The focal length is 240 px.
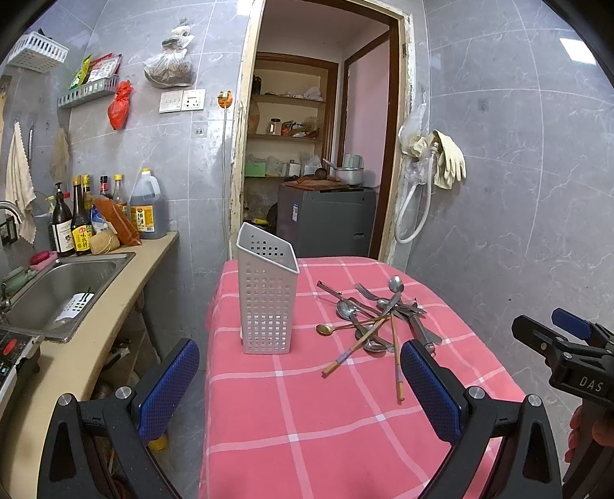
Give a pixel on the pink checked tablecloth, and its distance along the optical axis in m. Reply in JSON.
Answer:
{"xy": [304, 422], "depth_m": 0.218}

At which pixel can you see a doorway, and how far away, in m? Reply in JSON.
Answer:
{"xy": [315, 162], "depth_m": 2.080}

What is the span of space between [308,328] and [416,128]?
0.974 meters

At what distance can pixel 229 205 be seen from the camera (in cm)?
87.8

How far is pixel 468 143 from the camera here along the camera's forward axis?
29.36 inches

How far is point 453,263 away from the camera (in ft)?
2.880

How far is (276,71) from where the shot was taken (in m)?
1.829

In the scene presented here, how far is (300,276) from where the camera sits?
0.563 metres

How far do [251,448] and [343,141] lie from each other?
213.5cm

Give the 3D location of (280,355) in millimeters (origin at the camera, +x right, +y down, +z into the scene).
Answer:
(-39, 155, 334)

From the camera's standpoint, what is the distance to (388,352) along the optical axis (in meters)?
0.340

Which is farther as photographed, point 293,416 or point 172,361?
point 293,416

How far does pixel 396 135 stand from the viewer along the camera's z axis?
0.987 metres

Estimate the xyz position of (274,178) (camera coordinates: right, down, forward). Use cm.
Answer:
(-28.7, -63.1, 209.3)

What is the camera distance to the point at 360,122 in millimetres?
1654

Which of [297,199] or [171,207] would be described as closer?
[171,207]

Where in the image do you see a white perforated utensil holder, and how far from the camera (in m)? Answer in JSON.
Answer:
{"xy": [267, 302], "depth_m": 0.302}

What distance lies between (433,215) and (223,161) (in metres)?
0.899

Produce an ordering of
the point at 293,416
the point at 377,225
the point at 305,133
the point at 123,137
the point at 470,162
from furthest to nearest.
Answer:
the point at 305,133 > the point at 377,225 > the point at 470,162 > the point at 123,137 > the point at 293,416

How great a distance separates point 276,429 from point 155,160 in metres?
0.907

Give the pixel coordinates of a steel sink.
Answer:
[62,288]
